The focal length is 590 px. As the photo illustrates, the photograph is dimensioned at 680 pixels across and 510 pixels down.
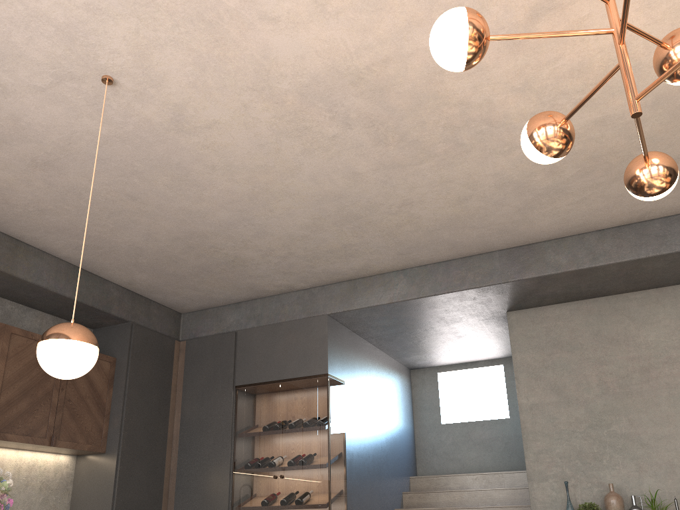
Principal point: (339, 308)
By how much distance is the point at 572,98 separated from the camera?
317 cm

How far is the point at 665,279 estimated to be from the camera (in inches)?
190

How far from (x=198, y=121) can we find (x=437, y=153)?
143cm

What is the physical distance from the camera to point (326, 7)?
8.45 ft

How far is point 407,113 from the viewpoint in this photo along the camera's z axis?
3.25 m

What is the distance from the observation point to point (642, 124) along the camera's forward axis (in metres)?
3.39

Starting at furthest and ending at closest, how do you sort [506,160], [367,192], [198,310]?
1. [198,310]
2. [367,192]
3. [506,160]

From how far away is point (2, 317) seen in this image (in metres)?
4.87

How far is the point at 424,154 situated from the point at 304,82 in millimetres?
954

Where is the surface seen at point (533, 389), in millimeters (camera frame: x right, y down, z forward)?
(1708, 712, 5175)

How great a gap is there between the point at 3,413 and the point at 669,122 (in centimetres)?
488

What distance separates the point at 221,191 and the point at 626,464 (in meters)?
3.78

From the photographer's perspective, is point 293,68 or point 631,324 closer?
point 293,68

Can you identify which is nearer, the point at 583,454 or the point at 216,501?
the point at 583,454

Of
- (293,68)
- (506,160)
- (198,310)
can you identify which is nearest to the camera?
(293,68)

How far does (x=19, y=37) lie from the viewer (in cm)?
269

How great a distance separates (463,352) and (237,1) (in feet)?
16.4

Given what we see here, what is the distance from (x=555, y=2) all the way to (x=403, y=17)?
665 mm

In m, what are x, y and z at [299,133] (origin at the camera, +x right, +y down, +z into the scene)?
(-0.23, -1.02, 3.40)

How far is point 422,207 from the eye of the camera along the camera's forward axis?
166 inches

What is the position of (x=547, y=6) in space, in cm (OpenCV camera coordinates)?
(92, -134, 259)

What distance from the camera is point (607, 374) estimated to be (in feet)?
16.3
